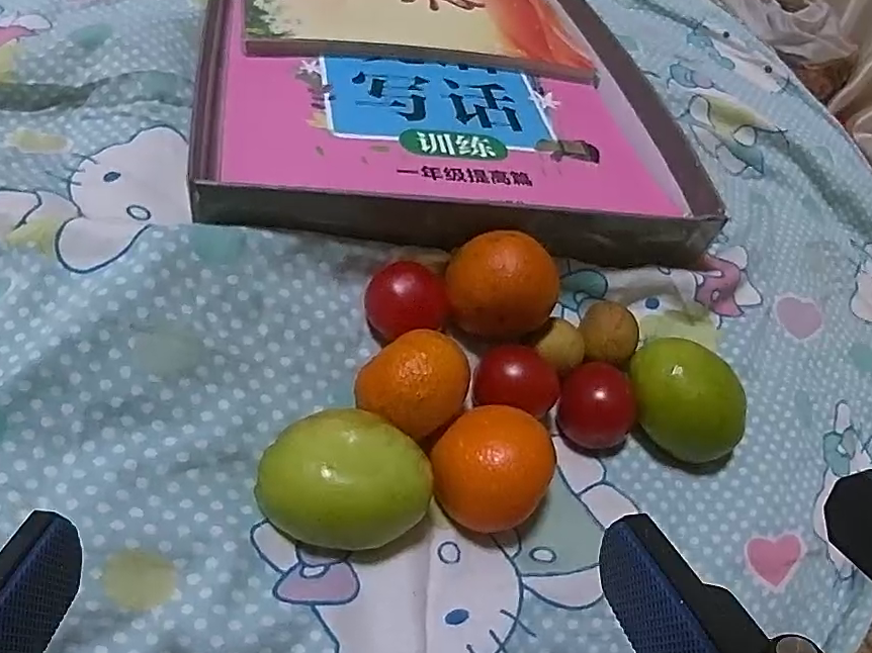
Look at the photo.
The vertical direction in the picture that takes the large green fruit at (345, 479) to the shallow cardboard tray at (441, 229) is up.
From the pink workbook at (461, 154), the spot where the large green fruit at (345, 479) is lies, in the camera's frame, 5.2 cm left, 12.1 cm down and 10.5 cm back.
